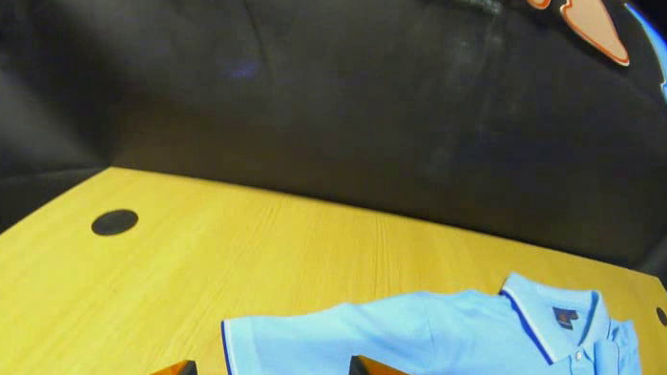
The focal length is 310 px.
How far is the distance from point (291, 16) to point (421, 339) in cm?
33.1

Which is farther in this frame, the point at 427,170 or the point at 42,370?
the point at 427,170

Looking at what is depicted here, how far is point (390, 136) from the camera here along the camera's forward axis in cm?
31.5

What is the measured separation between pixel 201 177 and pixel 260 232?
14.5cm

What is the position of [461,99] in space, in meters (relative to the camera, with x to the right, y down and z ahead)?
(0.134, -0.106, 0.286)

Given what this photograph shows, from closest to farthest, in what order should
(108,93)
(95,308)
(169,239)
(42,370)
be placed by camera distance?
1. (42,370)
2. (95,308)
3. (169,239)
4. (108,93)

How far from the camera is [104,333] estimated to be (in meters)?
0.129

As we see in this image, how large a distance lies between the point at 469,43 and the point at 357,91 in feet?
0.447

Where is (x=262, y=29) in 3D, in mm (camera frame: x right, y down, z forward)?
(-60, -183, 263)

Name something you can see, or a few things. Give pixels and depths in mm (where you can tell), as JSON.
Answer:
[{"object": "shirt", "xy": [429, 345], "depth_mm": 180}, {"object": "table", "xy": [67, 307], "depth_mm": 136}, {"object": "collar", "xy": [553, 317]}]

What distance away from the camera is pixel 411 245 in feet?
0.954

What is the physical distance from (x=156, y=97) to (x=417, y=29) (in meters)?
0.293

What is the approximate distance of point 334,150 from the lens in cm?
32.7

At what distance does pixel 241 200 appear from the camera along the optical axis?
320mm

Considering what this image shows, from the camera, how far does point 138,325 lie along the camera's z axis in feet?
0.472

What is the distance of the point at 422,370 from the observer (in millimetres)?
160

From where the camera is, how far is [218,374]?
0.425 ft
